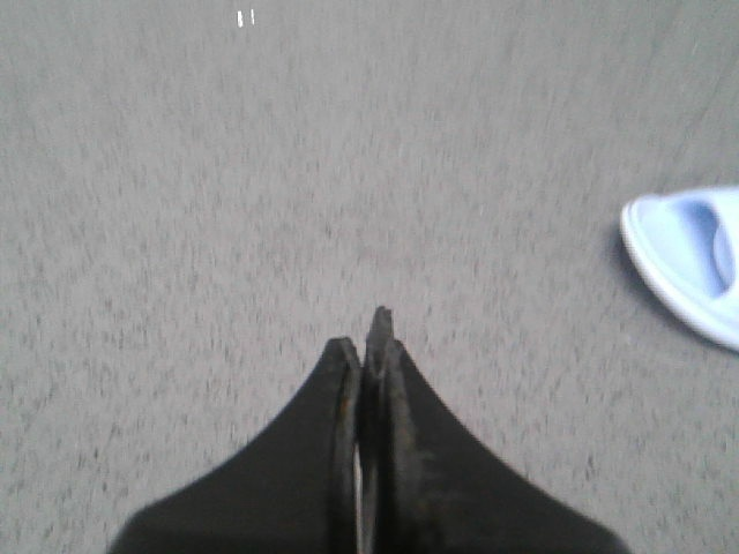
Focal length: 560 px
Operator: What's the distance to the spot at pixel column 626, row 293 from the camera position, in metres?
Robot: About 0.344 m from the camera.
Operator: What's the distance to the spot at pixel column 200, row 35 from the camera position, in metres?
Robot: About 0.512 m from the camera.
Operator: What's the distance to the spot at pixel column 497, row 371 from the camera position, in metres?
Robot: About 0.307 m from the camera.
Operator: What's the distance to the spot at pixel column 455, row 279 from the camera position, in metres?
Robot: About 0.346 m from the camera.
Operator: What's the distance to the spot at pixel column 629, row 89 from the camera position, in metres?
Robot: About 0.481 m from the camera.
